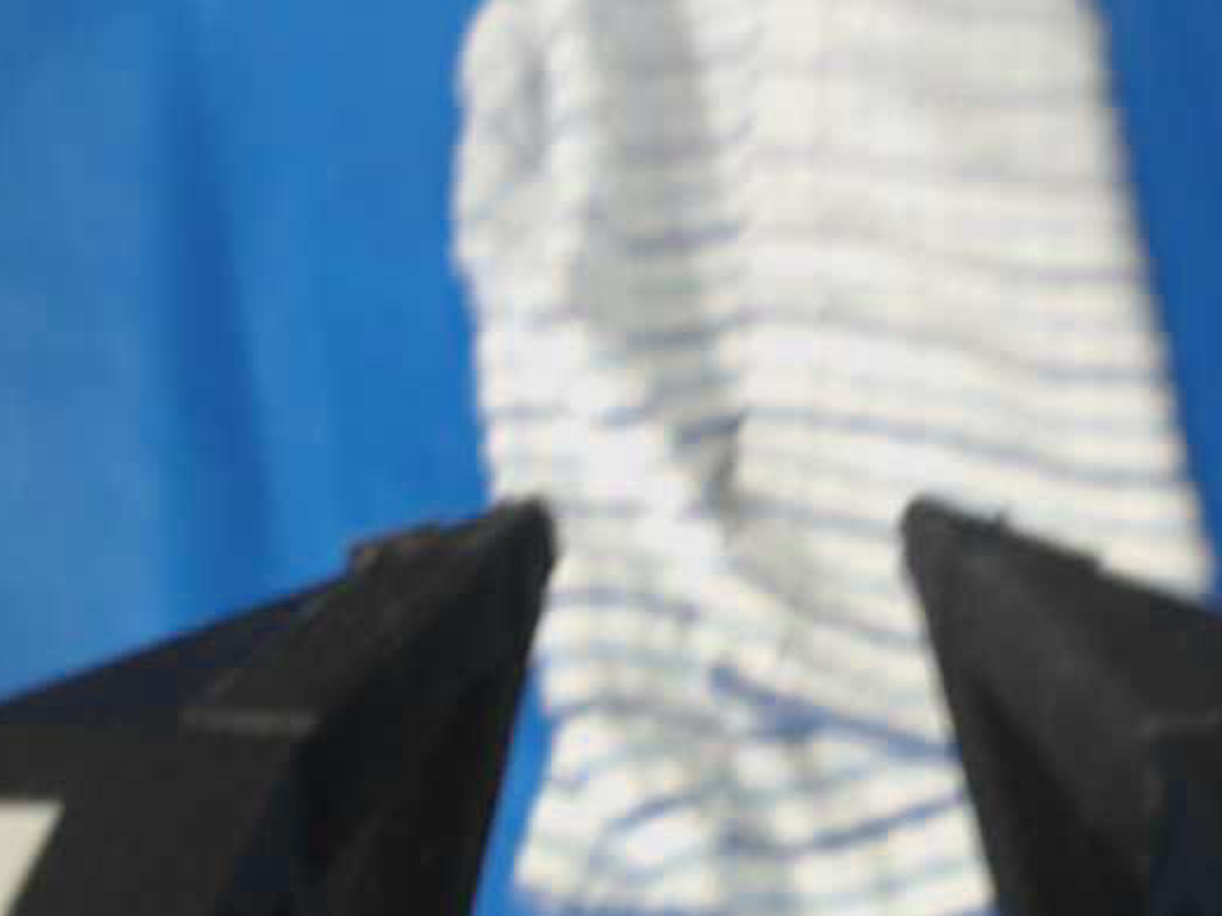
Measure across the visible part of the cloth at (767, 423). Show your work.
Actual size ≈ 18.2 cm
Edge pixels: (487, 450), (1166, 385)
Size in the image = √((1166 − 487)² + (450 − 385)²) = 682 px
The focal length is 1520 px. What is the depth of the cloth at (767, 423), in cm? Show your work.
Depth = focal length × actual size / size in the image = 1520 × 18.2 / 682 = 40.6 cm
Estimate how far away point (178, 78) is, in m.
0.428
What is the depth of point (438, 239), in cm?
41.7
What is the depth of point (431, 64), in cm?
43.2
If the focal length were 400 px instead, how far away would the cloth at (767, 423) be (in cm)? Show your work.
Depth = focal length × actual size / size in the image = 400 × 18.2 / 682 = 10.7 cm
